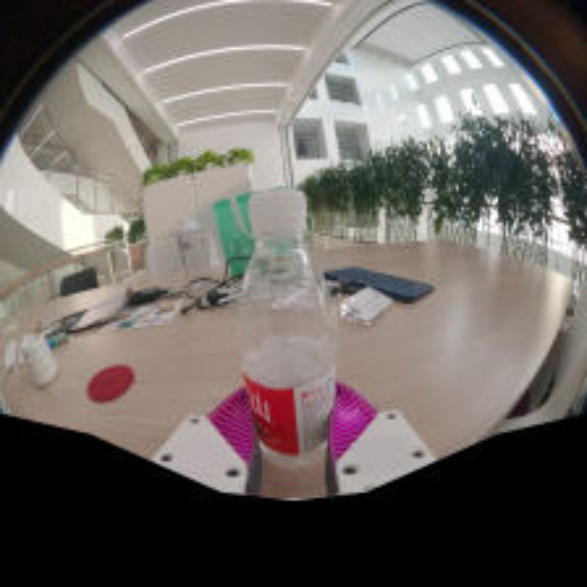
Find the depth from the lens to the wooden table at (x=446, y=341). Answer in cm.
25.5
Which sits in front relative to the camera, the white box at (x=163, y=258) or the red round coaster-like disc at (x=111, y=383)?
red round coaster-like disc
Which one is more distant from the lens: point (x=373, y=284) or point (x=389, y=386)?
point (x=373, y=284)
